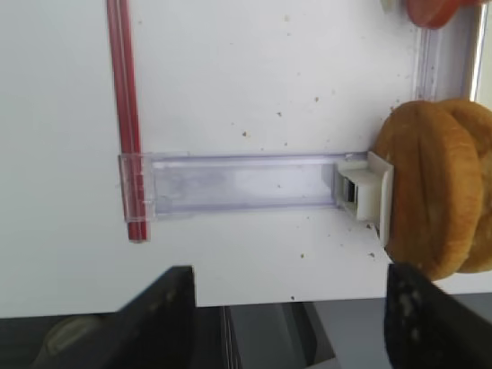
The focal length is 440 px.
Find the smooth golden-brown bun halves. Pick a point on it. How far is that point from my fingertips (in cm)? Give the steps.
Where the fingertips would meet: pixel (292, 295), depth ≈ 12.1 cm
Smooth golden-brown bun halves: pixel (458, 198), depth ≈ 17.9 cm
Ahead = object depth − fingertip depth = 17.9 − 12.1 = 5.8 cm
Right of the fingertips ≈ 6.8 cm
Down from the fingertips ≈ -2.6 cm
Distance = √(ahead² + right² + down²) = √(5.8² + 6.8² + (-2.6)²) = 9.3 cm
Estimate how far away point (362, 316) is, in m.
0.577
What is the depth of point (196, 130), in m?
0.246
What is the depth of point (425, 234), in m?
0.200
